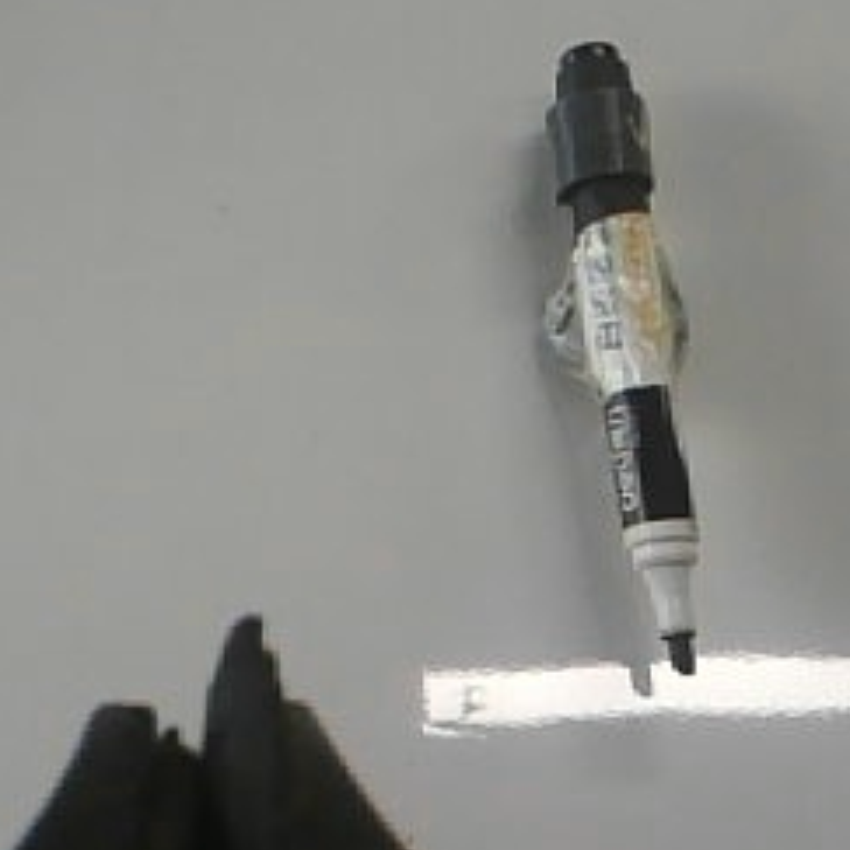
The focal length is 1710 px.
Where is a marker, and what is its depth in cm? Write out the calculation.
Pixel: (613, 313)
Endpoints: (565, 54), (683, 673)
Size in the image = √((683 - 565)² + (673 - 54)²) = 630 px
True size ≈ 13.3 cm
Depth = focal length × true size / size in the image = 1710 × 13.3 / 630 = 36.1 cm
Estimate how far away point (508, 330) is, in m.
0.385
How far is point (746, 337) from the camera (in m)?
0.380
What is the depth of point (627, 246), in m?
0.361
